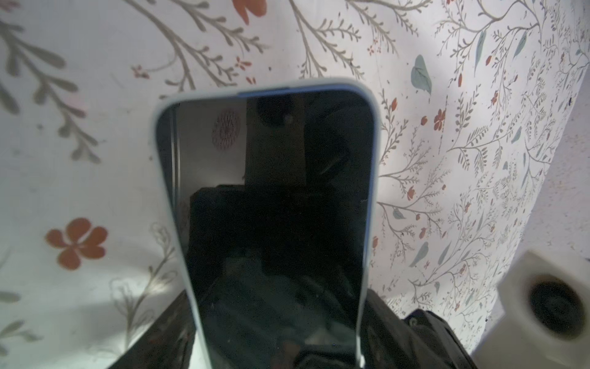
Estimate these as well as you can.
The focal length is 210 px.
Q1. How far is the surface at column 57, row 325 from where the picture was taken? Report lengths in cm. Number only.
A1. 7.5

Q2. 5.6 centimetres — is the surface at column 69, row 262 closer than that to the camera? True or false?
A2. false

Q3. Let me check the distance from the surface at column 336, row 54 to the surface at column 498, row 191. Report lengths in cm. Number only.
A3. 34.8

